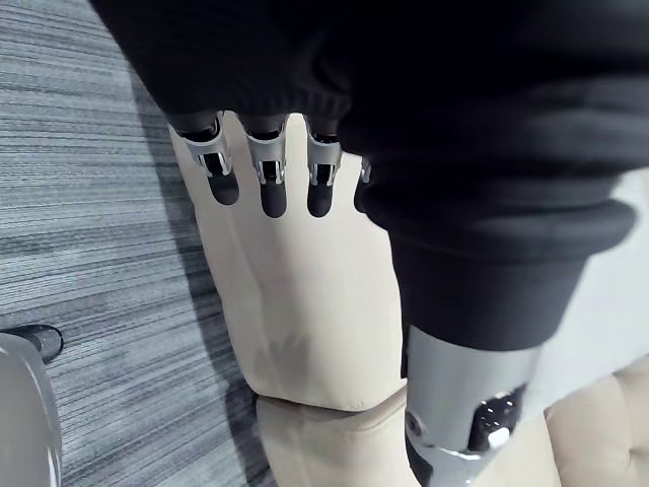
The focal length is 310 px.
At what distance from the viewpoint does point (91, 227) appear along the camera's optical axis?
508 mm

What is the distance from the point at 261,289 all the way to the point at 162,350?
0.25 meters

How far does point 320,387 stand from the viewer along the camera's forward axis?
0.42m

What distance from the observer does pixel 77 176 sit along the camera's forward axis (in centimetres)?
50.5

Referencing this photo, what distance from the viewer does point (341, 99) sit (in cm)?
6.9

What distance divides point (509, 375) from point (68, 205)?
63.9 cm

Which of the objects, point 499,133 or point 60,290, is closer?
point 499,133

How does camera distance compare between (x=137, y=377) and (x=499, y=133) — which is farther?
(x=137, y=377)

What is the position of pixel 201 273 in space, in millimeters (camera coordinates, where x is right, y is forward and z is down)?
(-262, 613, 40)

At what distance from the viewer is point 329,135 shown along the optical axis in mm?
131

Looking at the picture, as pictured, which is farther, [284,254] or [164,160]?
[164,160]

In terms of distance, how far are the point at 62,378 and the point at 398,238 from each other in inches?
24.22

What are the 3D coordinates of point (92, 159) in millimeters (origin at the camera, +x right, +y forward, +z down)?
(-407, 520, -159)

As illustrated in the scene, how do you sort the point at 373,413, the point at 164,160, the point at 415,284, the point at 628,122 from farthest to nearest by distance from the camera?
the point at 164,160 > the point at 373,413 > the point at 415,284 > the point at 628,122

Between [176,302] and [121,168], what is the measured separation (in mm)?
259

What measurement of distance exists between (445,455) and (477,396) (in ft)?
0.07

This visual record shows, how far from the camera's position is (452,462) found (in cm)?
7.7

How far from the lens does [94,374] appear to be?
0.49m

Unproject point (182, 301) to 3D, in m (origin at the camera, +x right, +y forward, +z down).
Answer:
(-0.287, 0.585, 0.093)

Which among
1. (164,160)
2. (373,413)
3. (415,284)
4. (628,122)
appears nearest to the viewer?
(628,122)

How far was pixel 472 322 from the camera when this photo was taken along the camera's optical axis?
0.200ft

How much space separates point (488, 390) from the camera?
6.6 centimetres

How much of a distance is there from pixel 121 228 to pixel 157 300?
0.14 meters
